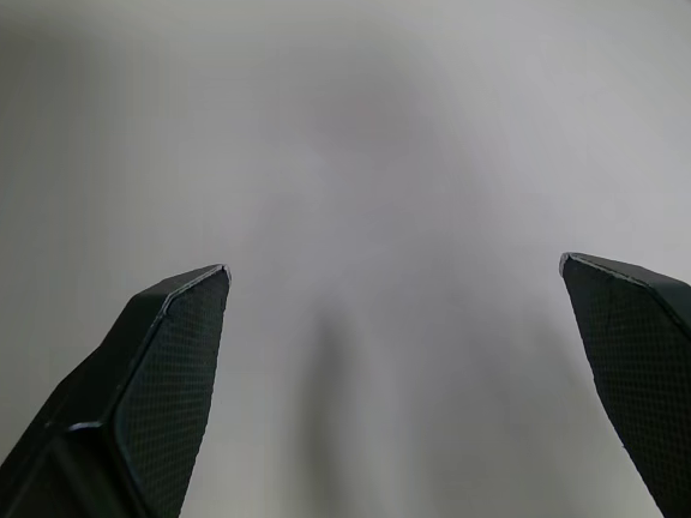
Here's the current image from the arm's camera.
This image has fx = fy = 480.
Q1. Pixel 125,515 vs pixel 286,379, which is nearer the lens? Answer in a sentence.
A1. Pixel 125,515 is the nearer one.

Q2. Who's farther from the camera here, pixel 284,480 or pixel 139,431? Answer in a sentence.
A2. That would be pixel 284,480.

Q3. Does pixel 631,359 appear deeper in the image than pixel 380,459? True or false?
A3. false

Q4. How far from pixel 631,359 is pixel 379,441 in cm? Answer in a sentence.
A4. The distance is about 8.8 centimetres.

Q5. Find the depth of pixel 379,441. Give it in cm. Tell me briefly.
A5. About 14.6 centimetres.

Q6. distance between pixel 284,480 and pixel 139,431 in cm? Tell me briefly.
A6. 8.5 centimetres or so.

